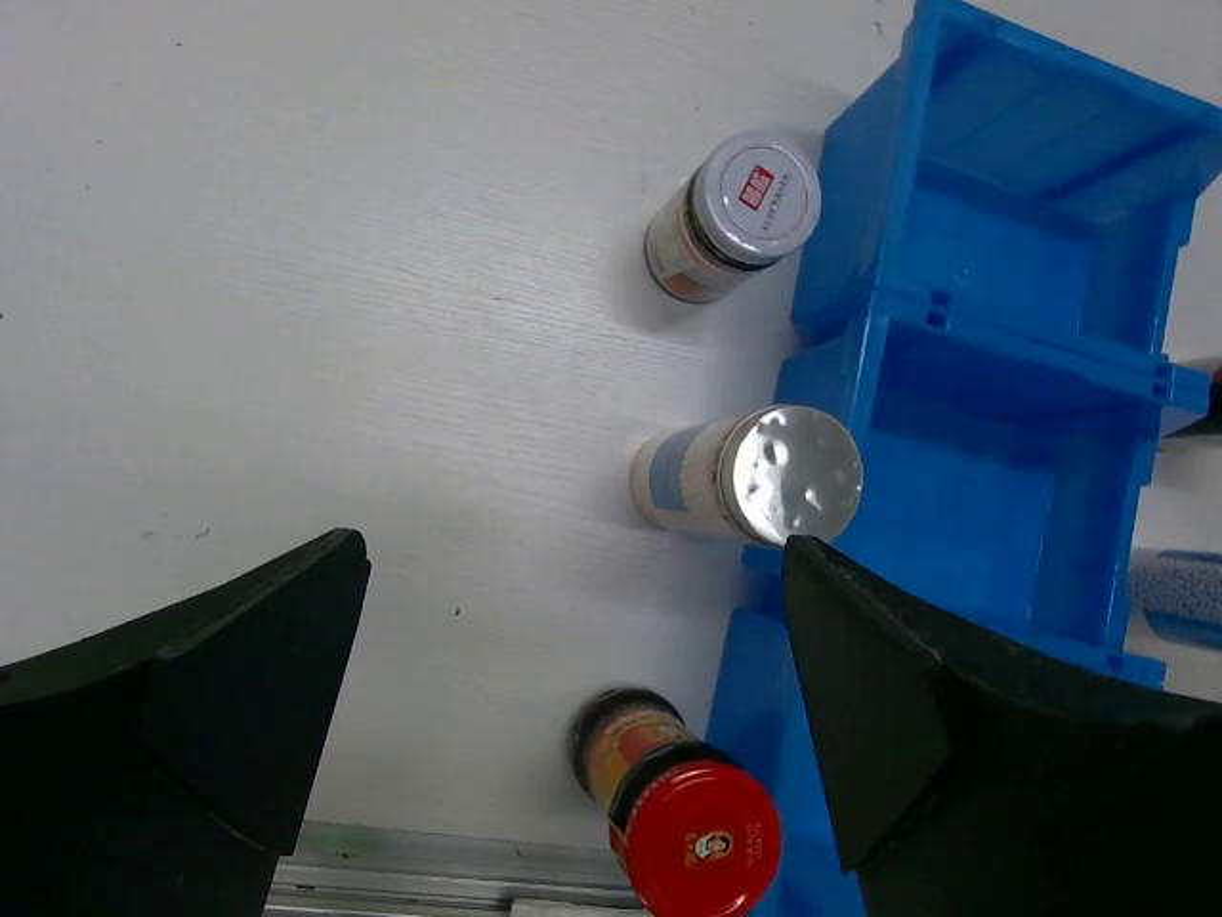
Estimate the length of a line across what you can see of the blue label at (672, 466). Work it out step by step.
Actual size ≈ 3.9 cm
Edges: (665, 508), (679, 431)
Size in the image = √((679 - 665)² + (508 - 431)²) = 78 px
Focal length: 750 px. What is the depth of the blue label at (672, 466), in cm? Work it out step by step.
Depth = focal length · actual size / size in the image = 750 · 3.9 / 78 = 37.5 cm
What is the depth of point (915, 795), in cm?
8.7
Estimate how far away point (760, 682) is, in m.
0.371
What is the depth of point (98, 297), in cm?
37.6
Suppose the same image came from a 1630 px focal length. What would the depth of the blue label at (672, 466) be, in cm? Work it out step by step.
Depth = focal length · actual size / size in the image = 1630 · 3.9 / 78 = 81.5 cm
